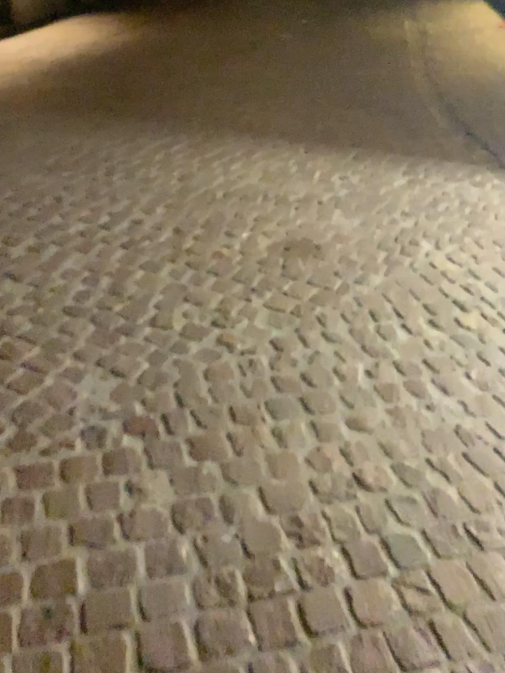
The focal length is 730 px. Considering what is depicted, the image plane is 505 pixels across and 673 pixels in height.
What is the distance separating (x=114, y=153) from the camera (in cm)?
383

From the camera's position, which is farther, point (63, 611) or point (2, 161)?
point (2, 161)

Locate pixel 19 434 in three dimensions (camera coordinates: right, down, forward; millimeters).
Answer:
(-594, 248, 1869)

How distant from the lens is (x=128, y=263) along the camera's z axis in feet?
8.97

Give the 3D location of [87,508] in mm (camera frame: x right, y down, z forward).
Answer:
(-373, 390, 1668)

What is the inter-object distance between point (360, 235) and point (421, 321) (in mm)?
716

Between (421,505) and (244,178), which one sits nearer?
(421,505)

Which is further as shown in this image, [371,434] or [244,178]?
[244,178]

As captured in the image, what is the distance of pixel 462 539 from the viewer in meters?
1.67

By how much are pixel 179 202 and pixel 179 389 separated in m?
1.45

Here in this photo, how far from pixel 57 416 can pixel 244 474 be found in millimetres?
529

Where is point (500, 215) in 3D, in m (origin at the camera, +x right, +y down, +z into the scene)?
(1.13, -0.55, 3.35)

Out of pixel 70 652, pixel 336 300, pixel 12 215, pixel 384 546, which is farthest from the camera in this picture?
pixel 12 215

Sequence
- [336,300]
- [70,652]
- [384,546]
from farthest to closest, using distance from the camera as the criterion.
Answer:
[336,300] → [384,546] → [70,652]

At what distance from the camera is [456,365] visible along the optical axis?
2256 millimetres

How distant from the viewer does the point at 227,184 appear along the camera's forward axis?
11.5ft

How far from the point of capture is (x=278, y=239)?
118 inches

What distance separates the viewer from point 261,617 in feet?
4.80

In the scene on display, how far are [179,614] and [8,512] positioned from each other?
469 mm

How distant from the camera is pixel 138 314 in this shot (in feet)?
7.90

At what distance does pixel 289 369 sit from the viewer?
218 cm

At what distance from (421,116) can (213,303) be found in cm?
283

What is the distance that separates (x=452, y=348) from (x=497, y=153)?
7.24ft
